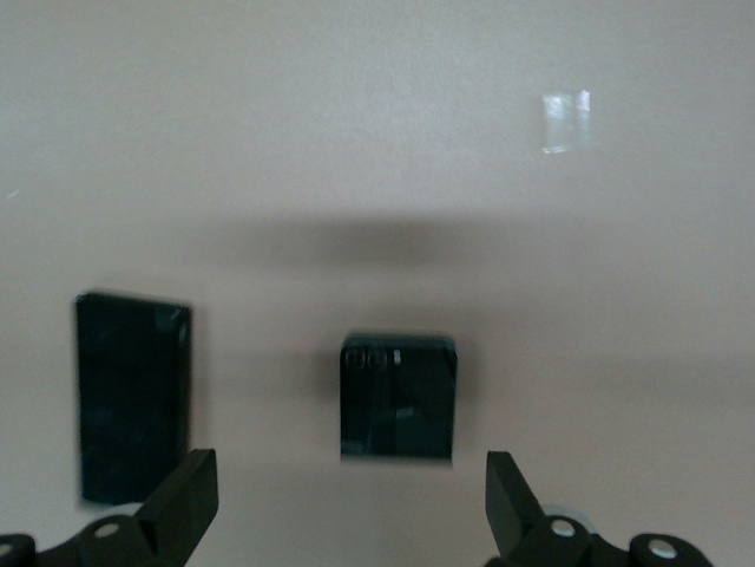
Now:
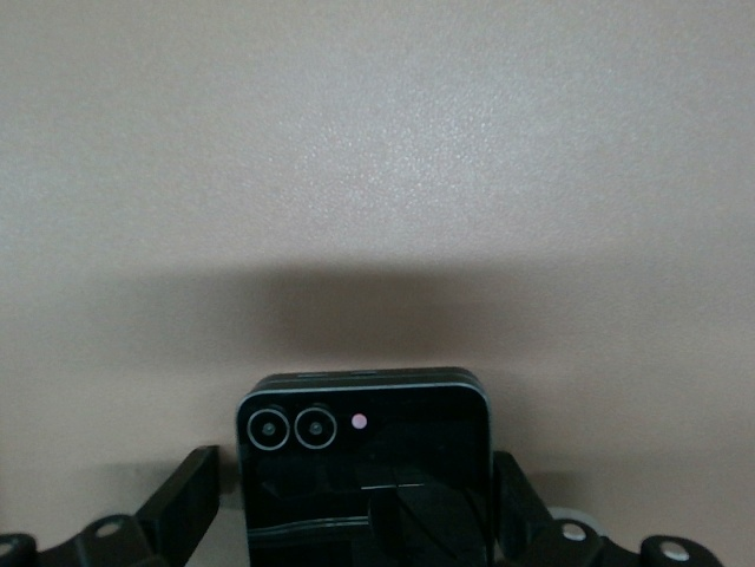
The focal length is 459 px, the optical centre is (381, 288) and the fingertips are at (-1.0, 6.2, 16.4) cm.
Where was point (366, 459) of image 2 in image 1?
[399, 378]
